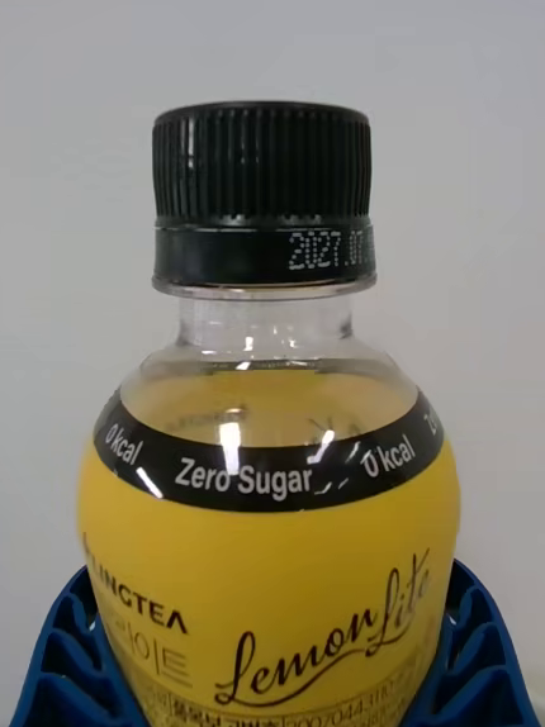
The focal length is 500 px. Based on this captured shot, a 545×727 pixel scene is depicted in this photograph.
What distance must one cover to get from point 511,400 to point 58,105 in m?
0.230

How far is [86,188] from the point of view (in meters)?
0.215

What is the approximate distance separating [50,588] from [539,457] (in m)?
0.236

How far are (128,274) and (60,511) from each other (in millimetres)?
117

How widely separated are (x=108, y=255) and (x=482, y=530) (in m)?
0.202

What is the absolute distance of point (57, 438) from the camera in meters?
0.230

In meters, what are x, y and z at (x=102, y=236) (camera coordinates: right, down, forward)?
(-0.074, -0.055, 0.217)

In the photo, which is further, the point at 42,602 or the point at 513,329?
the point at 42,602

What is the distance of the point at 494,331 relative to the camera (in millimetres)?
204

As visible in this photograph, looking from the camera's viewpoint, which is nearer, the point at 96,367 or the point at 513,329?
the point at 513,329

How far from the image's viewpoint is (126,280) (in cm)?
21.8

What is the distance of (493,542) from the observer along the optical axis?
0.212 m

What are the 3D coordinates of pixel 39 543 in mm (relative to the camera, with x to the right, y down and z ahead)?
(-112, 87, 236)

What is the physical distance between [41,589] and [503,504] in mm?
222

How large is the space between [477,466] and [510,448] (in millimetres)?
15

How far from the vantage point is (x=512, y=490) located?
0.688ft

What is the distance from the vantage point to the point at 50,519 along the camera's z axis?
0.768 feet

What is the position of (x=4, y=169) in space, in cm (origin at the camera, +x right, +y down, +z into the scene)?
(-11.8, -8.6, 21.9)

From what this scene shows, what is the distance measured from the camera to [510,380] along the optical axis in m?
0.205

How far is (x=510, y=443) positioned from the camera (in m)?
0.208
